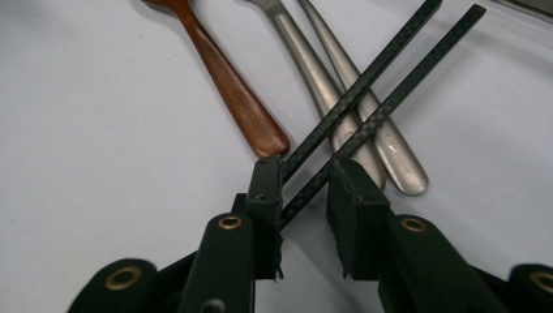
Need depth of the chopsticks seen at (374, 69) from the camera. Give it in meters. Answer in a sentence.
The chopsticks seen at (374, 69) lies at roughly 0.114 m from the camera.
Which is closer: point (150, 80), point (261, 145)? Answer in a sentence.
From the camera's viewpoint, the closer of point (150, 80) and point (261, 145) is point (261, 145).
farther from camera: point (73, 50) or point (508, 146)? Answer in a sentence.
Given point (73, 50) and point (508, 146), the farther one from the lens is point (73, 50).
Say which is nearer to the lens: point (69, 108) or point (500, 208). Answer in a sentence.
Comparing point (69, 108) with point (500, 208), the nearer to the camera is point (500, 208).
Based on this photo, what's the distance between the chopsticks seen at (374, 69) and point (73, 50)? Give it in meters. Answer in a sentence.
The estimated distance from point (73, 50) to the chopsticks seen at (374, 69) is 0.178 m.
